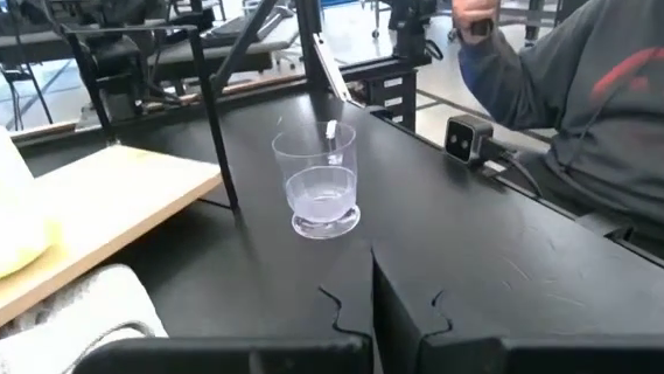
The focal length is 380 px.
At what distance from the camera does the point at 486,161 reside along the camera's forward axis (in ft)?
1.39

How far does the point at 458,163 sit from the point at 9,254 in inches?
16.69

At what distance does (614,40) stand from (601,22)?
0.04 m

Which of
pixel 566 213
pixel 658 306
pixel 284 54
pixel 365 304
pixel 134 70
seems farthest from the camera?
pixel 284 54

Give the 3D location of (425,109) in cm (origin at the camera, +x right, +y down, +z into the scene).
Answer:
(82.5, -68.4, 334.6)

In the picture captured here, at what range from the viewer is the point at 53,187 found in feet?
1.33

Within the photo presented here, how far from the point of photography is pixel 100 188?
0.39 m

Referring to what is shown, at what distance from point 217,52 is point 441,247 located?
84.9cm

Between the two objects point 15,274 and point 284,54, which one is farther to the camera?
point 284,54

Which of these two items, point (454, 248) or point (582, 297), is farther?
point (454, 248)

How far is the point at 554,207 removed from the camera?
1.153 ft

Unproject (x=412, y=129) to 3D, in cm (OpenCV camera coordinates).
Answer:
(19.7, -14.1, 92.6)

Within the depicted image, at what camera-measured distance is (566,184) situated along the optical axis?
26.95 inches

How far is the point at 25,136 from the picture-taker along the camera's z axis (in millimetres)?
680

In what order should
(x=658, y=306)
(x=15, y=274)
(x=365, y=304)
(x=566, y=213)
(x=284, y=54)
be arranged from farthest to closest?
(x=284, y=54) > (x=566, y=213) > (x=15, y=274) > (x=658, y=306) > (x=365, y=304)

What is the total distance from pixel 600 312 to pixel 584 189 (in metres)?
0.48

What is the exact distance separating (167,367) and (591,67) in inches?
29.03

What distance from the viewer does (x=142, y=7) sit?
0.47m

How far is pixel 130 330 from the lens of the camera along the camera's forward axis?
0.792 feet

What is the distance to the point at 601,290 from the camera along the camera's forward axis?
0.26m

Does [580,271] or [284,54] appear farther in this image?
[284,54]

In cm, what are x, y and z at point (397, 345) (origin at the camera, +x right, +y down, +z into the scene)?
(1.3, 3.1, 7.4)

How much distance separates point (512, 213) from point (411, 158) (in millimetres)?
151
